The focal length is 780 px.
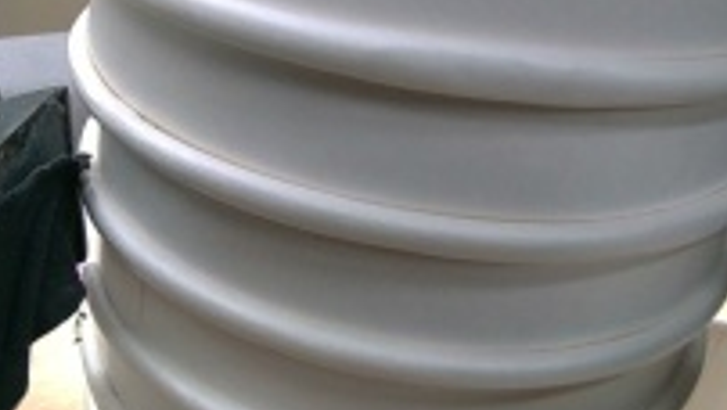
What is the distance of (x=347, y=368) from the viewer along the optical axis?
0.214ft

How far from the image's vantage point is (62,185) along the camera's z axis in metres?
0.090

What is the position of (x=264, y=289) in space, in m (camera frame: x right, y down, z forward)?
(-0.008, 0.007, 0.066)

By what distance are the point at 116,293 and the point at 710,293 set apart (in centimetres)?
5.7

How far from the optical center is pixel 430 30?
2.08 inches

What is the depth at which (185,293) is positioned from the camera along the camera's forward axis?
2.68 inches

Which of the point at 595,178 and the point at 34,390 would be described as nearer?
the point at 595,178

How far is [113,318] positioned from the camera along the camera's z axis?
8.0 cm

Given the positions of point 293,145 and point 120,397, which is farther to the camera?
point 120,397

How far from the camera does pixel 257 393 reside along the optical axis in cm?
7.1

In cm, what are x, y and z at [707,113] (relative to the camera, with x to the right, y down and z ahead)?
(2.7, -0.7, 6.2)

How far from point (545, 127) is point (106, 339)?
0.054 metres

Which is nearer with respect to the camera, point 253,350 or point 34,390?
point 253,350

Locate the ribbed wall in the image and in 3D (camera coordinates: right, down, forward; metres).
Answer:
(426,224), at (0.005, 0.001, 0.059)

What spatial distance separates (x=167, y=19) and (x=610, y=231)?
0.124ft

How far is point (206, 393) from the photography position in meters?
0.073

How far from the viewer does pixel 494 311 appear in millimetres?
65

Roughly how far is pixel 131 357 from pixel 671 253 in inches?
2.01
